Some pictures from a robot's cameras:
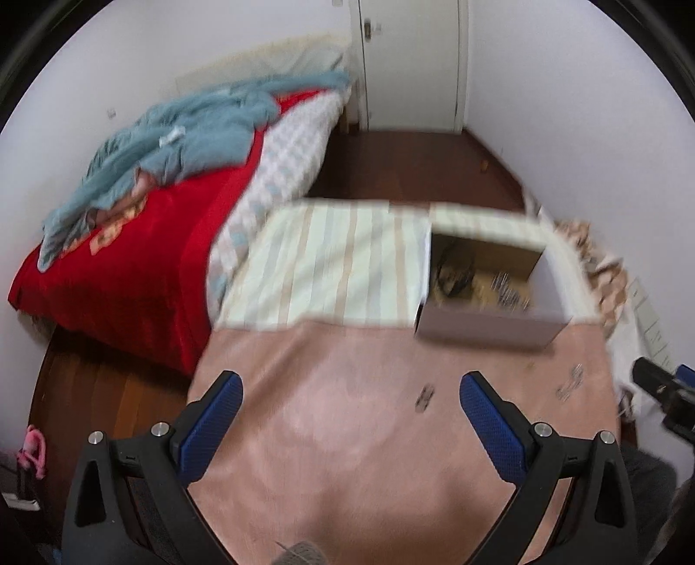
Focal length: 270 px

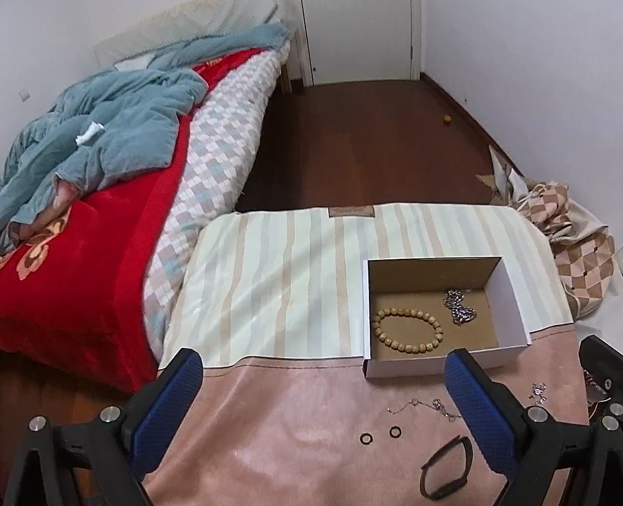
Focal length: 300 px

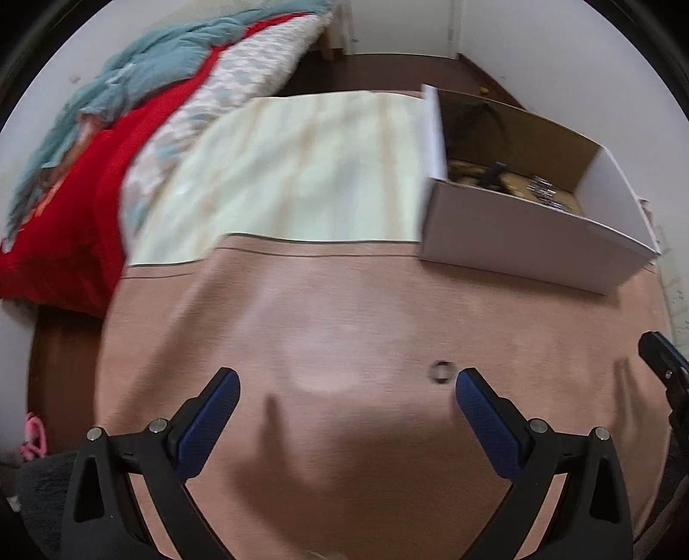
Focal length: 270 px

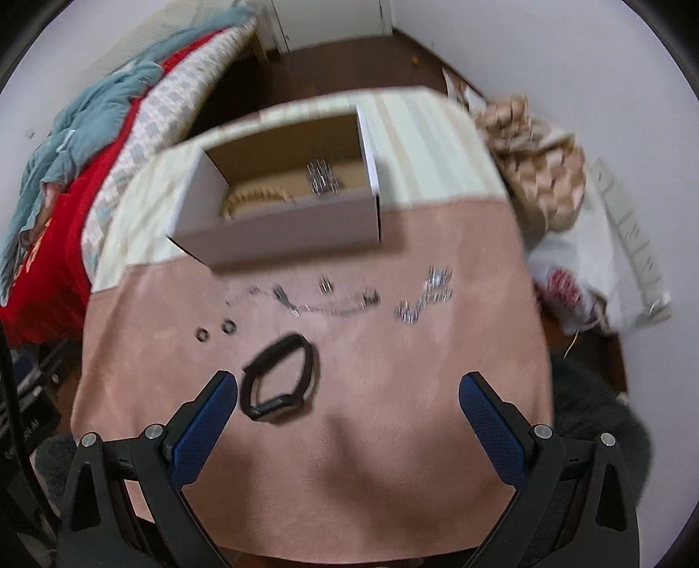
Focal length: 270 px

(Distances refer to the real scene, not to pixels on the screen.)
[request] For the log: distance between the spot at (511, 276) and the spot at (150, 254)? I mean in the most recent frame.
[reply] 0.407 m
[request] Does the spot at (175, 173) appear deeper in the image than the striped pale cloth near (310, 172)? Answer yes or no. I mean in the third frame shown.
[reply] yes
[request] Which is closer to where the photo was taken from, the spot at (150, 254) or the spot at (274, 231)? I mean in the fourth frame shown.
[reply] the spot at (274, 231)
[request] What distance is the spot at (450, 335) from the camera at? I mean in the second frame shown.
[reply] 0.335 m
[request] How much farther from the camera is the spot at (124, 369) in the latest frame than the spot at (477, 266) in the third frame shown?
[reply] 0.073 m
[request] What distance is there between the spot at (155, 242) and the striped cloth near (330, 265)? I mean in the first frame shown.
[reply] 0.327 m
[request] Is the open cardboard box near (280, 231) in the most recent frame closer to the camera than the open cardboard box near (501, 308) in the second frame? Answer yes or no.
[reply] yes
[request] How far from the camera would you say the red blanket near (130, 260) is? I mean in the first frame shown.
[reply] 0.375 m
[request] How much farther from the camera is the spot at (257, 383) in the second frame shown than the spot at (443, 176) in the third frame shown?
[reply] 0.218 m
